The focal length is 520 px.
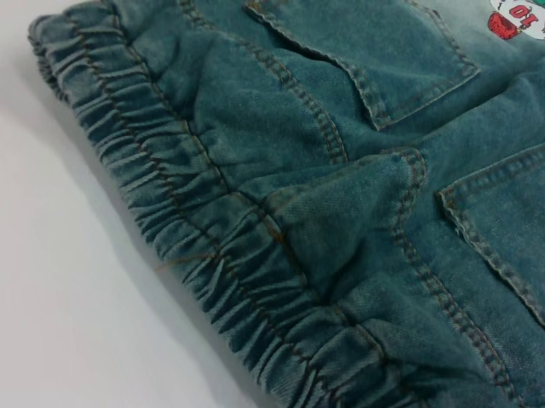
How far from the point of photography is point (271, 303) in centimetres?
19.2

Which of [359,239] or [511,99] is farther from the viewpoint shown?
[511,99]

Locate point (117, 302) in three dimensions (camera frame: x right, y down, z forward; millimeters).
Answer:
(-54, 35, 187)

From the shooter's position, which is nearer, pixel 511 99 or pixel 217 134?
pixel 217 134

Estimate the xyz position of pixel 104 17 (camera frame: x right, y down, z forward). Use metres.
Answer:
(-0.070, -0.082, 0.227)

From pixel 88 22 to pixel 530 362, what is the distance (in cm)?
23.3

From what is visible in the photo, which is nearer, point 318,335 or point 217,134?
point 318,335

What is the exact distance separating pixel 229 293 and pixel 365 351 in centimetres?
5.3

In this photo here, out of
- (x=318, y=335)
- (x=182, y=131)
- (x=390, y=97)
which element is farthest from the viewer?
(x=390, y=97)

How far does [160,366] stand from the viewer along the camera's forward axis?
179 mm

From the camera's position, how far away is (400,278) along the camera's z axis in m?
0.22

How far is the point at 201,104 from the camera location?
9.07 inches

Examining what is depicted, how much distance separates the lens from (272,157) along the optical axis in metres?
0.23

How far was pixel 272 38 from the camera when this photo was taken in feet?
0.94

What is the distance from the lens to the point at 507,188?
0.28 meters

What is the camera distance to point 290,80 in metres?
0.25

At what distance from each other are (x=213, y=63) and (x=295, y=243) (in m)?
0.10

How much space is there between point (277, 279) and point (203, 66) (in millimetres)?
106

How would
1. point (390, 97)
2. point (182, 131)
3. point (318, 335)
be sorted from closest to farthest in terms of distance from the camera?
1. point (318, 335)
2. point (182, 131)
3. point (390, 97)

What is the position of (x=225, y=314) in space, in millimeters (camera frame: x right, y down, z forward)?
(-15, 39, 189)

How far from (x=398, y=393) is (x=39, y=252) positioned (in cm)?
13.8

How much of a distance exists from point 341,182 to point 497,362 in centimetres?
9.6

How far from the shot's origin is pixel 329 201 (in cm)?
21.6
